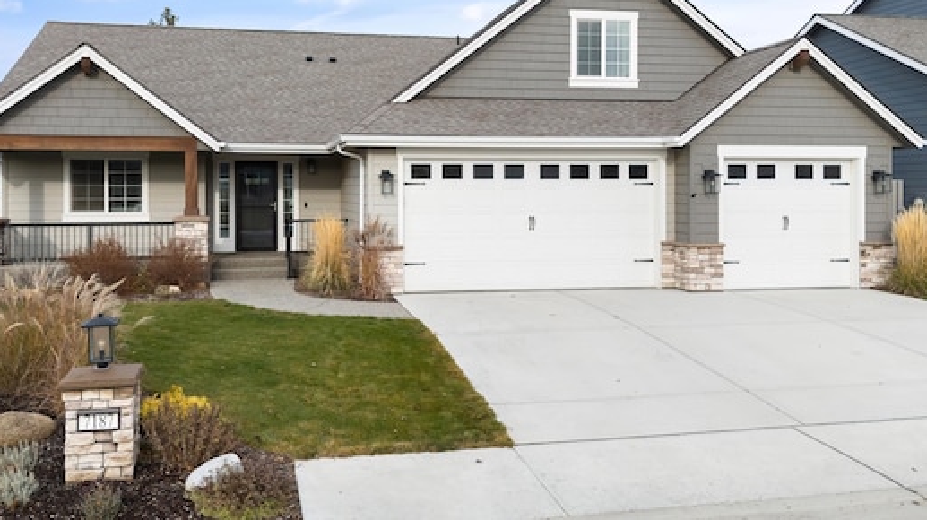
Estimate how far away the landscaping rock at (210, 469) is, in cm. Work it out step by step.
Edge pixels: (183, 485), (242, 461)
Physical size ≈ 41.5 cm
Size in pixels = sqrt((242 - 183)^2 + (485 - 461)^2) = 64 px
Focal length ≈ 760 px
Depth = focal length * physical size / size in pixels = 760 * 41.5 / 64 = 492.8 cm
